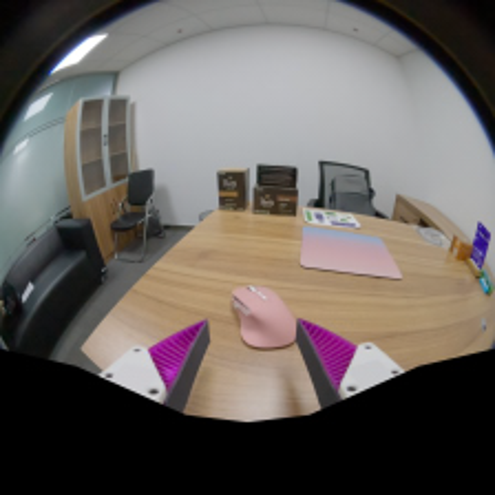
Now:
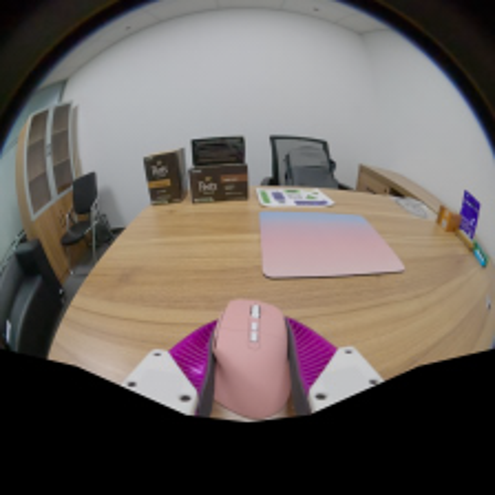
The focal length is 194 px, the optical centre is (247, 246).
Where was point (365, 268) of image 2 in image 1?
[370, 272]
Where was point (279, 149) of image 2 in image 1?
[326, 174]
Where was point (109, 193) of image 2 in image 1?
[164, 191]
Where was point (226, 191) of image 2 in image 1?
[280, 207]
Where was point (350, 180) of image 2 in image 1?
[387, 208]
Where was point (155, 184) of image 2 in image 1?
[225, 193]
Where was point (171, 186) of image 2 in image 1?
[237, 197]
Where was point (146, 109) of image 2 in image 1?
[207, 119]
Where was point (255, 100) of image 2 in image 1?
[307, 124]
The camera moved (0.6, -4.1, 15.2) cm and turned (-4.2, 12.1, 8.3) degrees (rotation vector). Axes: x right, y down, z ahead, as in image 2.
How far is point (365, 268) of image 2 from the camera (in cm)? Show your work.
In image 1: (370, 272)
Lens distortion: too large to triangulate
Depth by eye ≈ 26.5 cm
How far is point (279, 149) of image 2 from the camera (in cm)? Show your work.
In image 1: (326, 174)
Lens distortion: too large to triangulate
Depth by eye ≈ 117.7 cm
